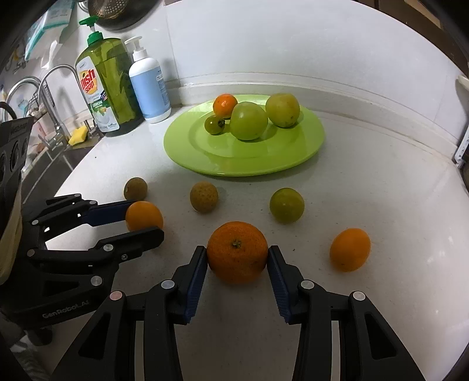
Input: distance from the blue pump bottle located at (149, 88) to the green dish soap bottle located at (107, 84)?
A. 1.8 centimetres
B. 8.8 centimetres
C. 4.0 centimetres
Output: B. 8.8 centimetres
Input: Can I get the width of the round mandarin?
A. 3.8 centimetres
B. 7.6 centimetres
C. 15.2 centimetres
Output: A. 3.8 centimetres
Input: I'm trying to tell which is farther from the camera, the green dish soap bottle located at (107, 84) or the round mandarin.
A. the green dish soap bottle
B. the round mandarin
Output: A. the green dish soap bottle
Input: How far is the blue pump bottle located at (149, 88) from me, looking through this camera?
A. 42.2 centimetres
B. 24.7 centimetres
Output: B. 24.7 centimetres
